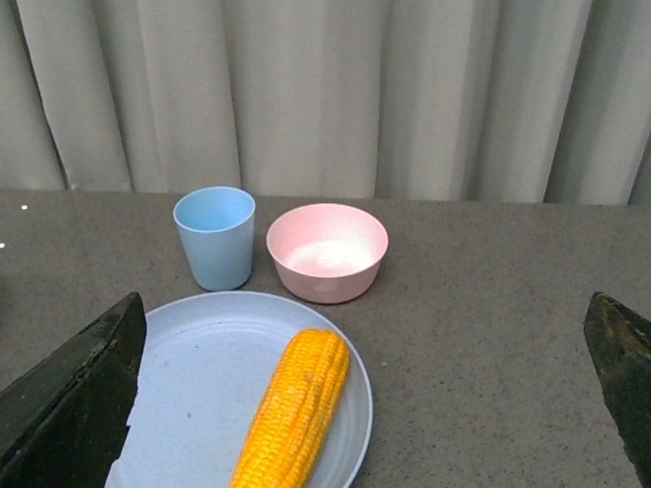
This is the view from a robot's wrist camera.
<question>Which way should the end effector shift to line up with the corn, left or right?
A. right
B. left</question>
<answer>B.</answer>
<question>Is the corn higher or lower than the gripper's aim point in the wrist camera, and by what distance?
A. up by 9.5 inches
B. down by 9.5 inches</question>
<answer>B.</answer>
